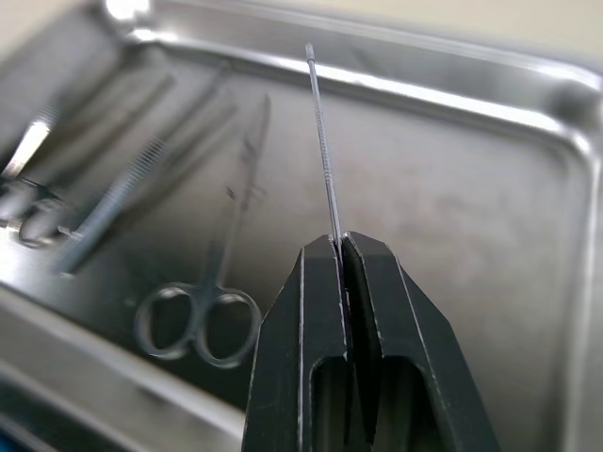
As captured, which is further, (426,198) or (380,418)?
(426,198)

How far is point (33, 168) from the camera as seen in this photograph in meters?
0.18

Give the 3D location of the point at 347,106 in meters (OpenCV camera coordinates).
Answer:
(0.023, -0.060, 0.190)

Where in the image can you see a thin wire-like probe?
[321,132]

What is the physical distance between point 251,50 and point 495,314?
198 mm

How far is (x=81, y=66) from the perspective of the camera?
0.744 feet

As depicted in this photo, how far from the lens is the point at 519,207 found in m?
0.16

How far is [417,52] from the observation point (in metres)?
0.19

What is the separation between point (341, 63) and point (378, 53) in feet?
0.07

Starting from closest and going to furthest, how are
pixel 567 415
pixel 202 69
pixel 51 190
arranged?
1. pixel 567 415
2. pixel 51 190
3. pixel 202 69

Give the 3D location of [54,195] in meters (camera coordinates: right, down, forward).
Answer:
(-0.122, -0.013, 0.179)

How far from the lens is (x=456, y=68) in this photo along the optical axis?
0.19m

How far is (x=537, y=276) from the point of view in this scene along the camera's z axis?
0.14 metres

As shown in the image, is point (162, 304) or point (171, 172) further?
point (171, 172)

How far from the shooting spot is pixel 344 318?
63mm

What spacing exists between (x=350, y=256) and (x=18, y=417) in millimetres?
130

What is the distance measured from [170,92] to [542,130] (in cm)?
19.7

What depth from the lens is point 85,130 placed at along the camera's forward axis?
19.4cm
